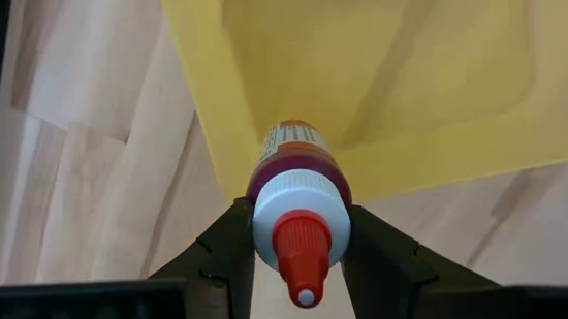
Query: Of the two, the point at <226, 258> and the point at <376, 210>, which one is farther back?
Result: the point at <376, 210>
Query: Next: depth of the point at <19, 223> minus depth of the point at <251, 258>. Round it.
Result: about 7 in
Query: please estimate depth for the point at <478, 231>
Round it.
Result: about 9 in
Query: What's the depth to the point at <274, 140>? Round it.
Result: about 5 in
Query: What's the as-the-crow-flies distance from the point at <226, 258> to the point at <251, 258>? Round it.
Result: about 1 in
